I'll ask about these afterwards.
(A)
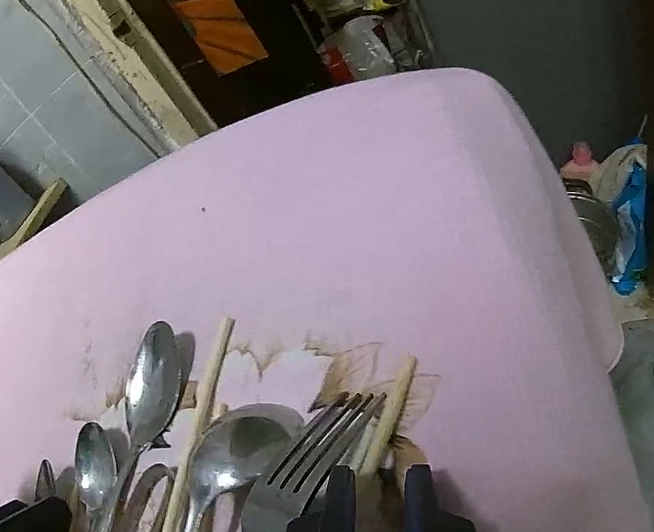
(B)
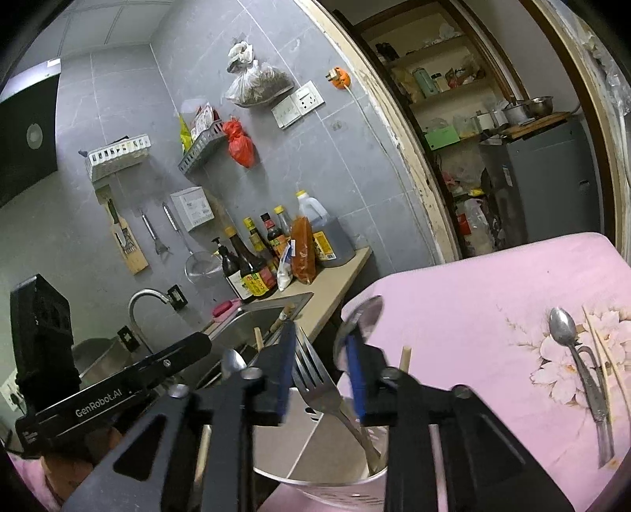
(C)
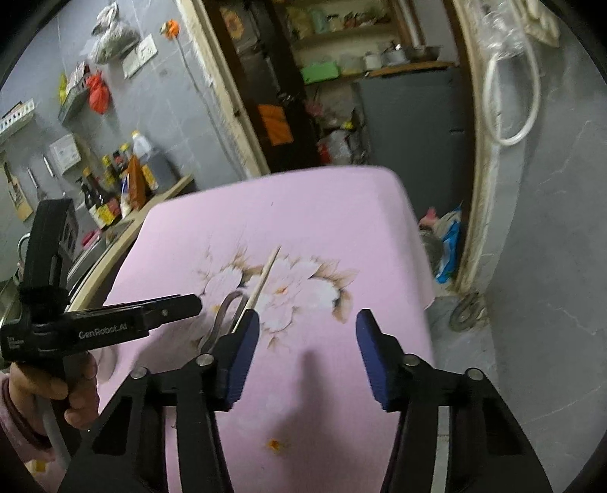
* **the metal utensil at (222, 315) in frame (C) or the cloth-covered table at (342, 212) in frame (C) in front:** metal utensil
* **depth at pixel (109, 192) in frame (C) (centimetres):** 64
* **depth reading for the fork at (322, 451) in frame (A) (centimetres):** 13
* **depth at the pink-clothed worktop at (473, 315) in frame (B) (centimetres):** 29
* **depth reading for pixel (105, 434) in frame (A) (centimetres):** 18
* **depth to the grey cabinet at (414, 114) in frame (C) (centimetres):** 73
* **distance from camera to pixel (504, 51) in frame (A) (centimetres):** 81
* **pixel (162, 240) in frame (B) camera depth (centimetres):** 75
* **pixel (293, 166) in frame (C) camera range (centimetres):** 144
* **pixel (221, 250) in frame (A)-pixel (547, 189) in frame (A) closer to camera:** pixel (547, 189) in frame (A)
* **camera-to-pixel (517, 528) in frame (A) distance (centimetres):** 9
